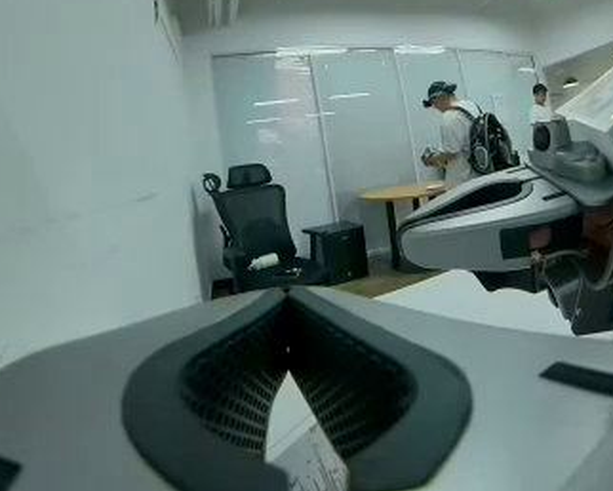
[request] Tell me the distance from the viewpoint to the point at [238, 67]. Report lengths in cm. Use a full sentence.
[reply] From the lens, the point at [238, 67] is about 235.6 cm away.
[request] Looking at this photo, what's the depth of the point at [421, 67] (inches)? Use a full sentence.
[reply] The estimated depth of the point at [421, 67] from the camera is 114.3 in.
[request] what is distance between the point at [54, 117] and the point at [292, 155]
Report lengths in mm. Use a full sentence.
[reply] From the point at [54, 117] to the point at [292, 155] it is 2501 mm.
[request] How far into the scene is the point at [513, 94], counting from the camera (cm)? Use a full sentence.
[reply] From the viewpoint of this photo, the point at [513, 94] is 340.2 cm away.
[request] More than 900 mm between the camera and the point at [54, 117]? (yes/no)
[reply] No.
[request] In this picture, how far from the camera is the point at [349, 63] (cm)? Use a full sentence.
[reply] The camera sees the point at [349, 63] at a depth of 265.9 cm.
